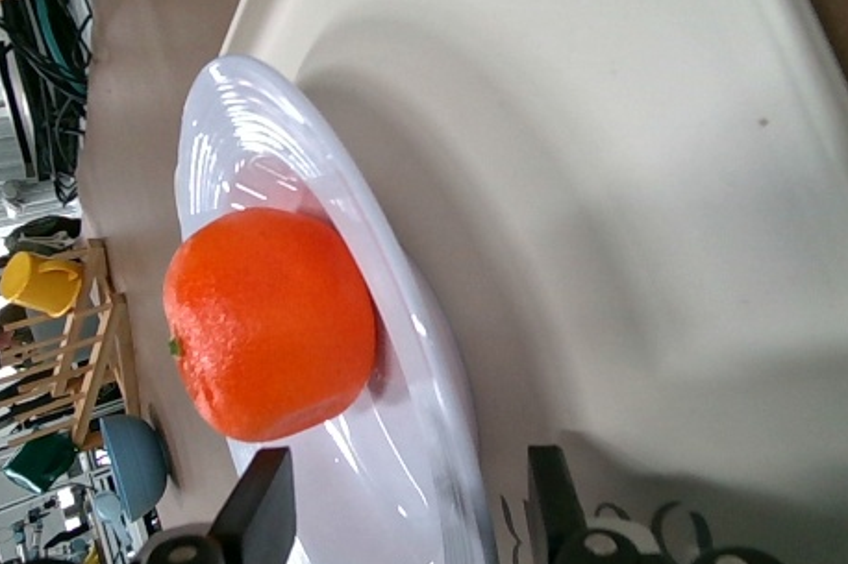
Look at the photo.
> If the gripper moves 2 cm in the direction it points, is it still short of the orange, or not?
Yes.
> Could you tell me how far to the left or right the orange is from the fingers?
4.2 cm to the left.
